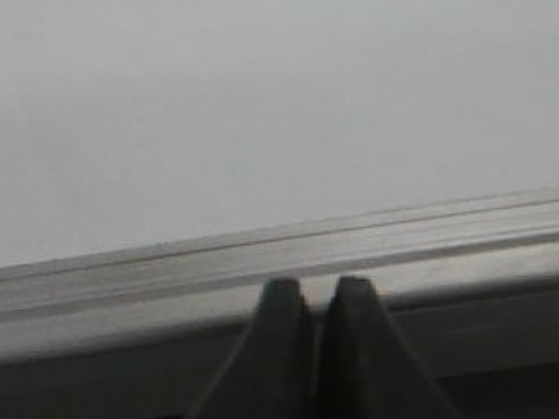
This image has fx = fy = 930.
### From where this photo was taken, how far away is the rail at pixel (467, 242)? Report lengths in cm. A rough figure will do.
19

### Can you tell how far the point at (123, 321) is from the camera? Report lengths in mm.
194

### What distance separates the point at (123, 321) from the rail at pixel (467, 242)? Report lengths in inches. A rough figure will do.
3

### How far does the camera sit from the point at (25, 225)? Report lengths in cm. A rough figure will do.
20

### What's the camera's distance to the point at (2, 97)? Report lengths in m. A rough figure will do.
0.20

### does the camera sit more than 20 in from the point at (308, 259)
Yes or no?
no

